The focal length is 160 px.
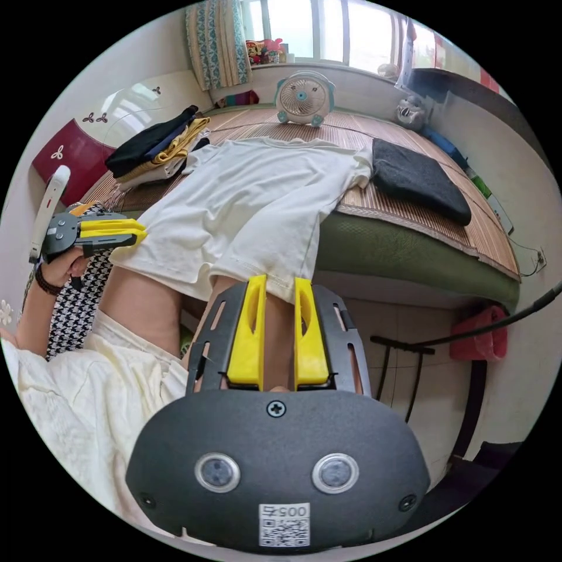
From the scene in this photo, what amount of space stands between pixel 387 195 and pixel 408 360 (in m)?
0.802

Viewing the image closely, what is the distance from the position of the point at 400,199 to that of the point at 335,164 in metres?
0.230

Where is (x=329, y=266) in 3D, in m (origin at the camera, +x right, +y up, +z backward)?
(0.127, 0.049, -0.426)

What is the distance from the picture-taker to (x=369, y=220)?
332 millimetres

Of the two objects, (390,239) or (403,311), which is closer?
(390,239)

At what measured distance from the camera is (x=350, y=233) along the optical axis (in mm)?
349

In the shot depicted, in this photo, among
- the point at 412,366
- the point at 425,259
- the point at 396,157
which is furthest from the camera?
the point at 412,366

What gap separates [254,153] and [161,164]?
32.3 cm

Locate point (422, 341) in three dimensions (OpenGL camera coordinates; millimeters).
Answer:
(782, -316, -679)

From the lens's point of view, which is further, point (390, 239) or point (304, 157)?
point (304, 157)

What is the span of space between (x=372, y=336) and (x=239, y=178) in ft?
2.819

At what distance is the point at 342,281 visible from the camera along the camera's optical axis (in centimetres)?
66.2

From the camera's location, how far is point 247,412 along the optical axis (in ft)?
0.142

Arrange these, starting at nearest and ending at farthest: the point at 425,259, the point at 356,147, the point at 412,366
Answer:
1. the point at 425,259
2. the point at 356,147
3. the point at 412,366

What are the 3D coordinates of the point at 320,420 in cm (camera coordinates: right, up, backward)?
(1.2, -4.4, -4.1)

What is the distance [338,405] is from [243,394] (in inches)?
1.28

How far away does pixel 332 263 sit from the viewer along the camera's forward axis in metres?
0.414

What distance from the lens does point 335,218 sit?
1.140 feet

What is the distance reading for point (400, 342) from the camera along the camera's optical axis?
0.686m

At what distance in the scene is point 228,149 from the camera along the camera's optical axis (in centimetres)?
50.2

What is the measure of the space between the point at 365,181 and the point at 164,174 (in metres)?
0.615

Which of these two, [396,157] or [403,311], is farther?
[403,311]

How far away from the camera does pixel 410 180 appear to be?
32.4 cm
